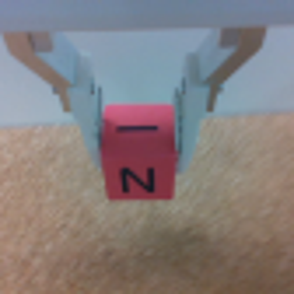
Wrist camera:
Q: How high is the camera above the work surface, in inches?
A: Roughly 9.2 in.
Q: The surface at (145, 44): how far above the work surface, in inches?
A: Roughly 2.8 in.
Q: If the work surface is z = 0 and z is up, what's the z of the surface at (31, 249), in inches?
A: Roughly 0.0 in.
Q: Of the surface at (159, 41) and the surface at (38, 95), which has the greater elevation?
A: The surface at (159, 41).
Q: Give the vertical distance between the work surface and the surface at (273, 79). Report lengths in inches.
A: Roughly 1.4 in.
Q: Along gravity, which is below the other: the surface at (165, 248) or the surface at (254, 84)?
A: The surface at (165, 248).
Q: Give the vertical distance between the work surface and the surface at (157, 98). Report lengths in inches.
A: Roughly 0.7 in.
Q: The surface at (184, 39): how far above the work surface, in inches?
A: Roughly 3.0 in.
